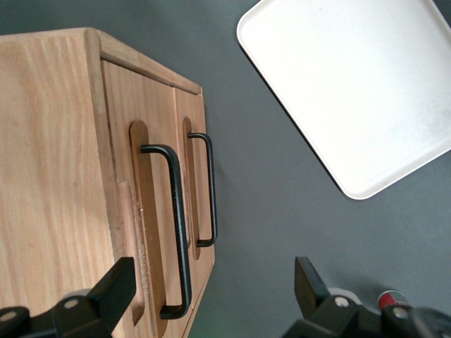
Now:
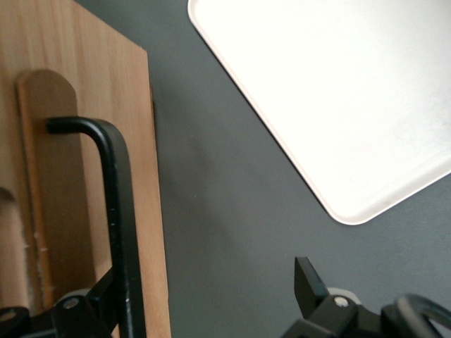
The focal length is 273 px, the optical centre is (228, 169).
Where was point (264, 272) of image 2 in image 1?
[291, 237]
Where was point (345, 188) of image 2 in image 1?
[354, 172]
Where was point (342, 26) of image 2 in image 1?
[356, 50]
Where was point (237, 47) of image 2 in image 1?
[274, 64]
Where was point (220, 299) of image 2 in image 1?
[256, 258]
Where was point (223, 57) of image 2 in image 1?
[263, 71]
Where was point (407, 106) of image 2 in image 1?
[402, 112]
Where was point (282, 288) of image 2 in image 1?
[304, 248]
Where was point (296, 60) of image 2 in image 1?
[320, 75]
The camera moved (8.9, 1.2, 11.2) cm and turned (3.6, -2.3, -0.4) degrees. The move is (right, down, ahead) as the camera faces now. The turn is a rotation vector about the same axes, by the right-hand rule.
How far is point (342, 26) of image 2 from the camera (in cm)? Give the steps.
Same point in image 1: (356, 50)
Lens distortion: small
Corrected for the turn = (356, 50) rotated by (-3.6, 2.3, 0.4) degrees = (367, 69)
Parallax in y = 69 - 26 = 43 px
Pixels from centre = 69 - 169 = -100 px
Depth = (focal length · move down - pixels from centre · move ahead) / parallax = (273 · 1.2 - (-100) · 11.2) / 43 = (327.6 - (-1120)) / 43 = 1447.6 / 43 = 33.7 cm
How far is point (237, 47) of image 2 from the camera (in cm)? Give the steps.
Same point in image 1: (274, 64)
Lens distortion: small
Corrected for the turn = (274, 64) rotated by (-3.6, 2.3, 0.4) degrees = (285, 83)
Parallax in x = 285 - 237 = 48 px
Pixels from centre = 285 - 228 = 57 px
Depth = (focal length · move right - pixels from centre · move ahead) / parallax = (273 · 8.9 - 57 · 11.2) / 48 = (2429.7 - 638.4) / 48 = 1791.3 / 48 = 37.3 cm
